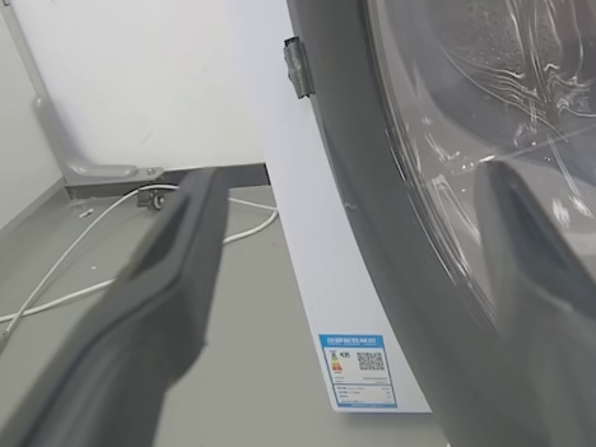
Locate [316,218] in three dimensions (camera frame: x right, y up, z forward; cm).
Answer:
(1.8, 0.5, 59.1)

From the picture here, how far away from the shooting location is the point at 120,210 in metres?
1.368

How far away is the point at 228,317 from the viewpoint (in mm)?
982

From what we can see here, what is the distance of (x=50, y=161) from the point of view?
135.6 cm

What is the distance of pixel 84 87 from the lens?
129.5cm

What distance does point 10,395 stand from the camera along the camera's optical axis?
961 millimetres

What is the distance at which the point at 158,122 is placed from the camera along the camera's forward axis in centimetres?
130.0

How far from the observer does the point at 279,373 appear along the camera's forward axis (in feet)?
2.823

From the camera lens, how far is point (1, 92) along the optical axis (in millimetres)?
1229

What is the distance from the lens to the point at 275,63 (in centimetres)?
50.6
